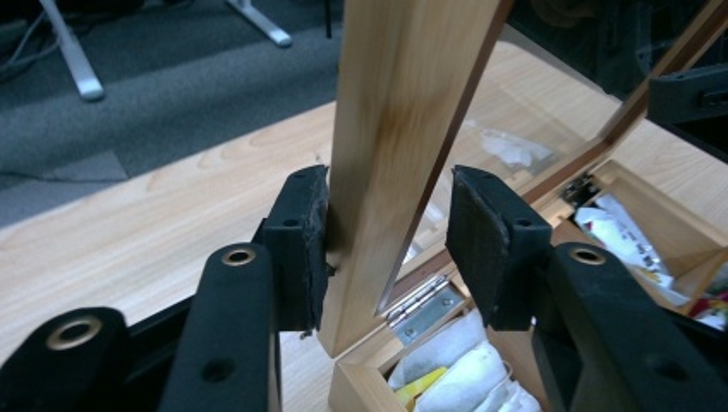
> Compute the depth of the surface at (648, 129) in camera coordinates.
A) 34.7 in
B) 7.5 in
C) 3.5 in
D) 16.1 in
D
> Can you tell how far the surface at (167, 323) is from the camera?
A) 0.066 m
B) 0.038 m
A
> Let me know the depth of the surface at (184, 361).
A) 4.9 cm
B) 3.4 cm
A
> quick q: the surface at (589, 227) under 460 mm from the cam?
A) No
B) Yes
B
